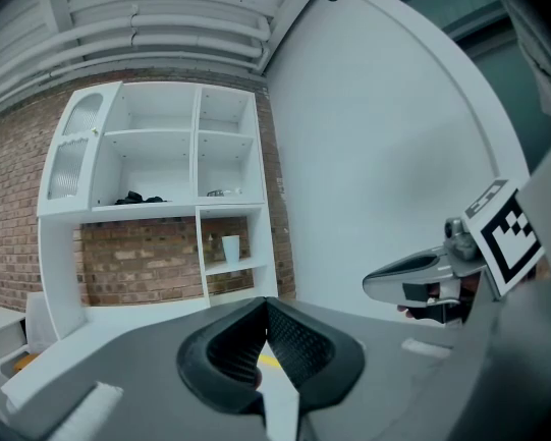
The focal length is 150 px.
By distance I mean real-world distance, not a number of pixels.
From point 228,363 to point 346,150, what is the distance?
0.832m

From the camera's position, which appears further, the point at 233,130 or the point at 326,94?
the point at 233,130

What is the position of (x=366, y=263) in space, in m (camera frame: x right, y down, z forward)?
(0.414, 0.193, 0.632)

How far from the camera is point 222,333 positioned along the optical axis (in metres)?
0.060

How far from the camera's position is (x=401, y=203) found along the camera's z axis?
0.494 meters

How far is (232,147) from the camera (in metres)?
0.732

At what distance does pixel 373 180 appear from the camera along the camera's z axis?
1.922ft

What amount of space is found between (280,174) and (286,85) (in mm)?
738

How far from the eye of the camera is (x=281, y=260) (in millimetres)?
1047

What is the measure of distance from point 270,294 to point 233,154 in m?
0.750

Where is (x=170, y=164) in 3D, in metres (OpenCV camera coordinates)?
(-0.565, -0.309, 0.708)

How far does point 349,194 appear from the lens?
691mm

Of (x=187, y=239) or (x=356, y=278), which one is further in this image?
(x=187, y=239)

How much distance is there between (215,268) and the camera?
0.575m

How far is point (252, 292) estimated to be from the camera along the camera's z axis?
0.802 metres

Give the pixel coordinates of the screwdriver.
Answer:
(268, 357)

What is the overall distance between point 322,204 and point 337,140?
1.149 feet

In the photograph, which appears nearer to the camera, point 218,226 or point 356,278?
point 356,278
